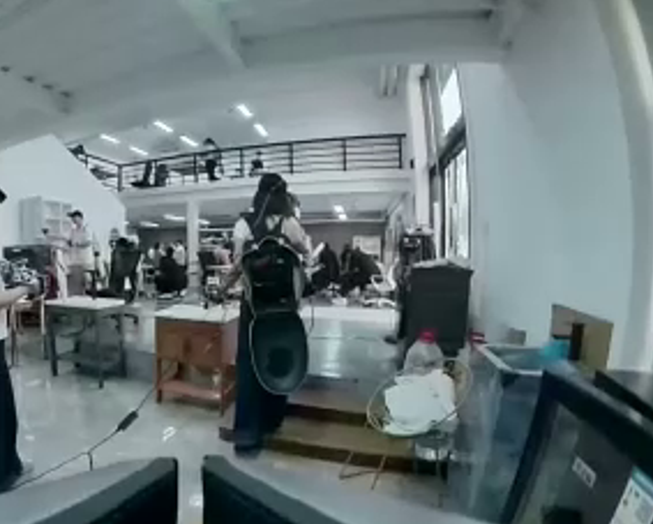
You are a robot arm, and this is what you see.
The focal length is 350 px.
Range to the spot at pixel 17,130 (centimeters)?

Roughly 250.7 centimeters.

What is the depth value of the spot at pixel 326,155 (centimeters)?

Roughly 558.0 centimeters.

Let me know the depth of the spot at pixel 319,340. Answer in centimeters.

Roughly 361.6 centimeters.

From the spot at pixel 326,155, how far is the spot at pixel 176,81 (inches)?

Roughly 133.3 inches.

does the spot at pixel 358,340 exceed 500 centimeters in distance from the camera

Nope.

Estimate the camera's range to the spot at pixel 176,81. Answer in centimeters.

Roughly 238.7 centimeters.

